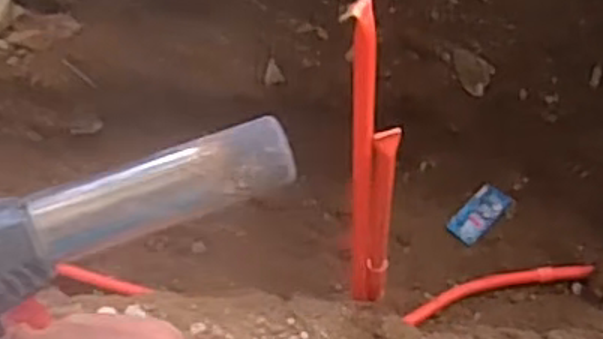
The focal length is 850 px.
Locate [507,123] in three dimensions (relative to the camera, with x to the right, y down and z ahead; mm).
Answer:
(356, -79, 1439)

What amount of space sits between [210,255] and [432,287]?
0.375 m

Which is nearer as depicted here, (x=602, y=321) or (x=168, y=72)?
(x=602, y=321)

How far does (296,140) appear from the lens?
1.476 metres

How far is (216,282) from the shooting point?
4.720ft

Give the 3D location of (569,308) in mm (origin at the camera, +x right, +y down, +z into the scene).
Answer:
(417, 217, 1291)

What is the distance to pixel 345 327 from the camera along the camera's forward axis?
1.078m

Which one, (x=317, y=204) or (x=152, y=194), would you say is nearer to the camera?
(x=152, y=194)

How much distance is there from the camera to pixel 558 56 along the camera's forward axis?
1434mm

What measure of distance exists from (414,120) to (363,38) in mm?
717

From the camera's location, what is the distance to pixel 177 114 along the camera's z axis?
150.8 centimetres

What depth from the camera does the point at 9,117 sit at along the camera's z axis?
152.4 cm

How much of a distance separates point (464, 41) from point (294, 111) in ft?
1.099

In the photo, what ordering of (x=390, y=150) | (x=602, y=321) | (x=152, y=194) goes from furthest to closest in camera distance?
(x=602, y=321)
(x=390, y=150)
(x=152, y=194)

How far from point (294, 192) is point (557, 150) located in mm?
457

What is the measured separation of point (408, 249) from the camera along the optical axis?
1.372m

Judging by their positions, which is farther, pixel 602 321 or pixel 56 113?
pixel 56 113

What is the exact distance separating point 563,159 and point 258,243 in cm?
53.9

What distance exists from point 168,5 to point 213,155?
4.219ft

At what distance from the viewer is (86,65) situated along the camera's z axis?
1.512 m

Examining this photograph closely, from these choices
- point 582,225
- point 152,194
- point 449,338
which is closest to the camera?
point 152,194

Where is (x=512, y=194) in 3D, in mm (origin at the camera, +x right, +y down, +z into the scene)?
(364, 43, 1441)

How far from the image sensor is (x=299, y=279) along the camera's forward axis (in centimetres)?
142.5
